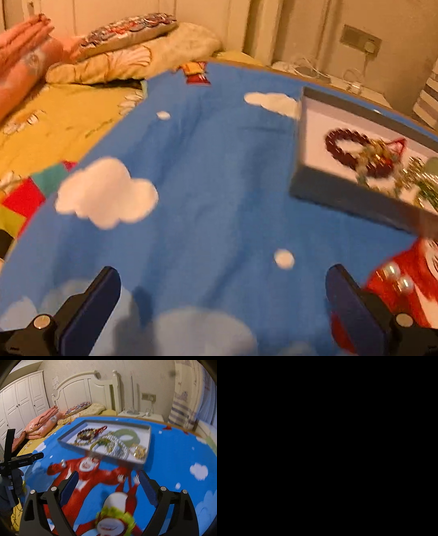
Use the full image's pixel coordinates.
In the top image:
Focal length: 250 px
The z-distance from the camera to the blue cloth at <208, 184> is 190 millimeters.
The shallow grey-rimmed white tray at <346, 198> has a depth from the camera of 172 millimeters.
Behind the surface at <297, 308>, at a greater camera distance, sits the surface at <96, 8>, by 824 millimeters.
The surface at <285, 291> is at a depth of 134 millimeters.
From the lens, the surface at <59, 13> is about 983 millimeters away.
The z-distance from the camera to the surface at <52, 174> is 333 millimeters.
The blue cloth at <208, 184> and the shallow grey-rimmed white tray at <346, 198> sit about 106 millimeters from each other.
